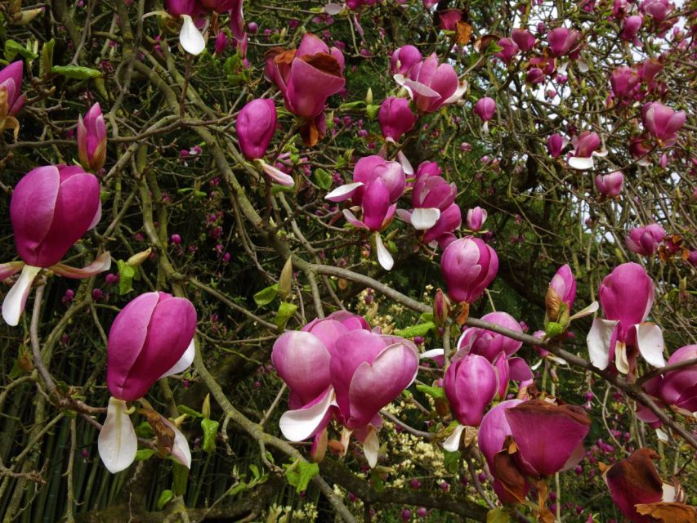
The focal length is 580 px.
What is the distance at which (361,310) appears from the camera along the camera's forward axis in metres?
2.42

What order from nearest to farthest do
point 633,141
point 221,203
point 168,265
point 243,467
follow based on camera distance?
point 168,265, point 633,141, point 221,203, point 243,467

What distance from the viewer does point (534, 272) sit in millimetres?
3227

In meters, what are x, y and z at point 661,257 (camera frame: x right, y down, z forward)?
(0.91, -0.01, 1.65)

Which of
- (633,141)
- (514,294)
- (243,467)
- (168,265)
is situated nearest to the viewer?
(168,265)

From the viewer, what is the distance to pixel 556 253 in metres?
3.34

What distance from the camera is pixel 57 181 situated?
54 centimetres

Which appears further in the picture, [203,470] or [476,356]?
[203,470]

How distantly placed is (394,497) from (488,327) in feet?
5.37

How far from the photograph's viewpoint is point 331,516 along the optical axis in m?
3.12

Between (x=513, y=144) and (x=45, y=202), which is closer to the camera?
(x=45, y=202)

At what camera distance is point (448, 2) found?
2.54 metres

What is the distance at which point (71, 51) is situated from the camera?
6.54 ft

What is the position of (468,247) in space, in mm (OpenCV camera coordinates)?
(156, -19, 745)

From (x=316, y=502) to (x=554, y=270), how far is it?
75.5 inches

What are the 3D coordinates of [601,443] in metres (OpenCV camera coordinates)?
(1.31, 0.94, 2.96)

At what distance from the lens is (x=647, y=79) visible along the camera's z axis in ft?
5.78

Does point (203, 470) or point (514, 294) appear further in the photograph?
point (514, 294)

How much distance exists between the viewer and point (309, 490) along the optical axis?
319 cm

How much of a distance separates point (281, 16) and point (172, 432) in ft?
6.01

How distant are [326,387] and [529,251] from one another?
3527mm

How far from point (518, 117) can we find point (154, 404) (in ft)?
6.55

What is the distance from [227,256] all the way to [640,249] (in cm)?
168
